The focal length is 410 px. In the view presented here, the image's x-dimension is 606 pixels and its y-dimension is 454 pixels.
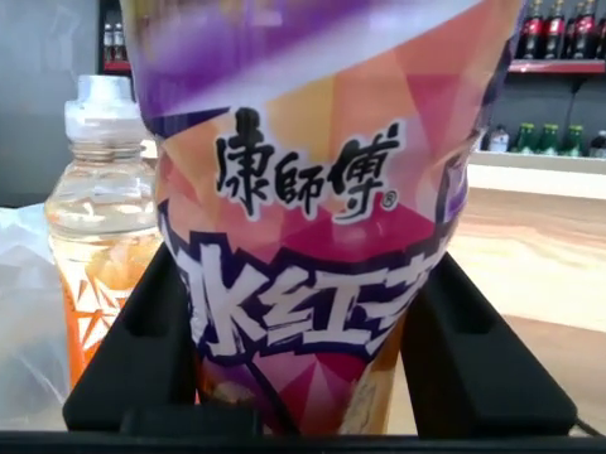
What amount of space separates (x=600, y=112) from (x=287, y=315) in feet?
6.738

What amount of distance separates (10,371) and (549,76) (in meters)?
2.013

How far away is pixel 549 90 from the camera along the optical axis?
1757 millimetres

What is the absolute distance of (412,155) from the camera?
63 millimetres

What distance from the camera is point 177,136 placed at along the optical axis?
0.199 feet

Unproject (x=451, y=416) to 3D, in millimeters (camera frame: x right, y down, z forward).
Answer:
(26, 33, 75)

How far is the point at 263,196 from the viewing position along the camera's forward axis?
0.062 m

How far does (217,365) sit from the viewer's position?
0.266ft

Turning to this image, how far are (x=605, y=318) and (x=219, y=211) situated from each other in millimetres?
535

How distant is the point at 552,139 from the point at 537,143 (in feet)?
0.252

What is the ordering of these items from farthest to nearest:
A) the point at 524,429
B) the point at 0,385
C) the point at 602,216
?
the point at 602,216, the point at 0,385, the point at 524,429

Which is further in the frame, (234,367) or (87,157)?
(87,157)

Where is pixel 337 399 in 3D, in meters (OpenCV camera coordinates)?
(0.007, 0.035, 0.085)

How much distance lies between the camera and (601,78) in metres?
1.681

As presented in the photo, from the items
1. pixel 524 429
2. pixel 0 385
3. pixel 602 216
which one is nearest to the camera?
pixel 524 429

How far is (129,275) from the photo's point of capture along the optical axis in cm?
21.2

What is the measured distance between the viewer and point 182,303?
87mm

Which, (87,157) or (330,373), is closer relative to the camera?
(330,373)

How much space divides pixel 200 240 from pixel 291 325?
0.88 inches

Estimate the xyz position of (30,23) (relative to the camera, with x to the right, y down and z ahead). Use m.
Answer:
(-0.306, -0.230, 0.439)

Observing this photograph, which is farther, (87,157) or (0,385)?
(0,385)

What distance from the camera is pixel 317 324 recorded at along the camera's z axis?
0.244 feet

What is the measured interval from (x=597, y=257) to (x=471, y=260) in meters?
0.118
